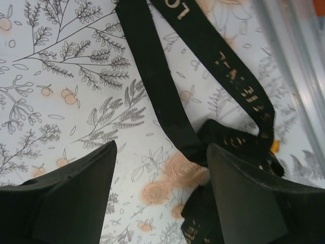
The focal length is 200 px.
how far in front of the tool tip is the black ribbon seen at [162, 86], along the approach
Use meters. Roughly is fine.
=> 0.05m
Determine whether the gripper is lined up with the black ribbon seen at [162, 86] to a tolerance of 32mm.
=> yes
